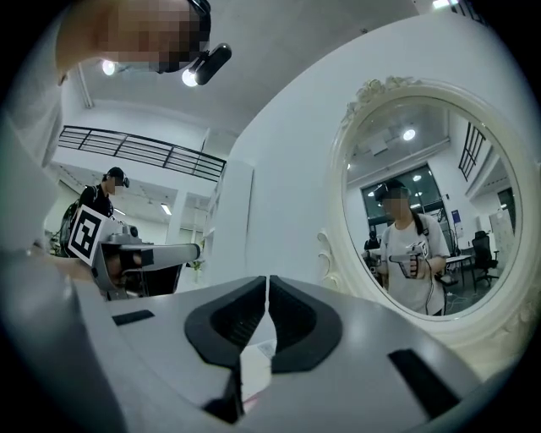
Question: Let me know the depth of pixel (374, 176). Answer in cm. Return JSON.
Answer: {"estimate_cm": 30.8}

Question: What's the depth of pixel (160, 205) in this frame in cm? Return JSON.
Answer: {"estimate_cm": 337.6}

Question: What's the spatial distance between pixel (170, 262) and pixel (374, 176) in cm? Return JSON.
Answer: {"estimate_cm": 49.4}

